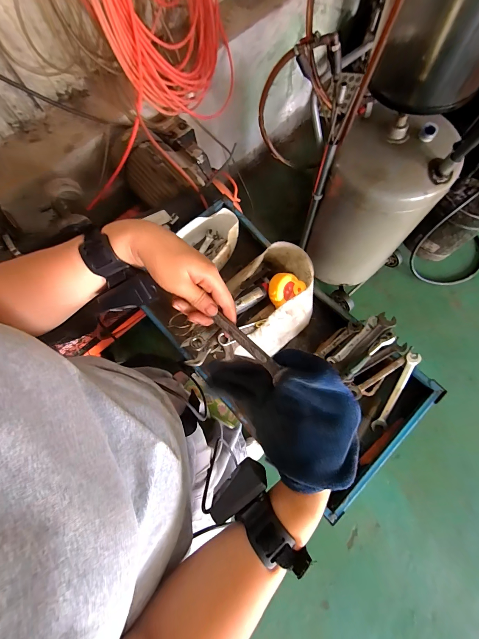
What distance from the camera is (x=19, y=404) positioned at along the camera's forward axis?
7.22 inches

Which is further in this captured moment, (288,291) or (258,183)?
(258,183)

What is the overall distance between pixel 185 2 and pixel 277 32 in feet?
1.257

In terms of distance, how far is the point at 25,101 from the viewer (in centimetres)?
89.3

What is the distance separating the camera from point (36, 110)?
925mm

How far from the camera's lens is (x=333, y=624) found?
111.5cm

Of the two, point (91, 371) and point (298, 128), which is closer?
point (91, 371)

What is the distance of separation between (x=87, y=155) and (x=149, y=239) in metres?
0.950

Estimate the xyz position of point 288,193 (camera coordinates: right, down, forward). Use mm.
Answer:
(281, -718, 1610)

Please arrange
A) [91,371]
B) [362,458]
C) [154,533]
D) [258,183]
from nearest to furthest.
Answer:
[154,533] < [91,371] < [362,458] < [258,183]

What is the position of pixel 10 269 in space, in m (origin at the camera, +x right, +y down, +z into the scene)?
(-0.249, -0.054, 0.307)

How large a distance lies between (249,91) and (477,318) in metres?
1.465

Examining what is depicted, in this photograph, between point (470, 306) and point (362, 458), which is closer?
point (362, 458)

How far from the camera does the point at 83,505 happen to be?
178 mm

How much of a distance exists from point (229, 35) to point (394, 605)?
7.233 feet

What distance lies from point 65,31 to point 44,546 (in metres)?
1.217

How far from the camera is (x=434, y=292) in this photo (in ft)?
4.442

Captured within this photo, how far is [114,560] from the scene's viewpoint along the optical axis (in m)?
0.180

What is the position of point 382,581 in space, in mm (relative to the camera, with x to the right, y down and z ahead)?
(571, 1050, 1131)

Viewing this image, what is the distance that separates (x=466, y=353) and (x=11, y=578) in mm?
1602

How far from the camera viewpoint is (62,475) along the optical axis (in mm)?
177

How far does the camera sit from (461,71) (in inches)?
22.15

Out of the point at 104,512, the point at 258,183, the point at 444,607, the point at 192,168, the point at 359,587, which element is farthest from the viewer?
the point at 258,183
